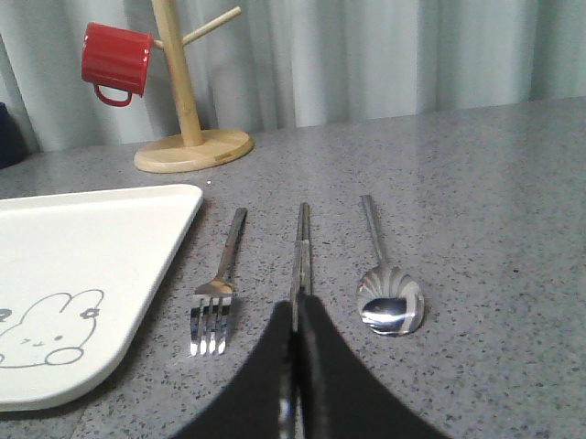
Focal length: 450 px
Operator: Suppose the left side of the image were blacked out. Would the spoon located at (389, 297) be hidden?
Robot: No.
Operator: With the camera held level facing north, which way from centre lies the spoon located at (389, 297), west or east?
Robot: East.
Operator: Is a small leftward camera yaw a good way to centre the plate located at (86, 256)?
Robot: Yes.
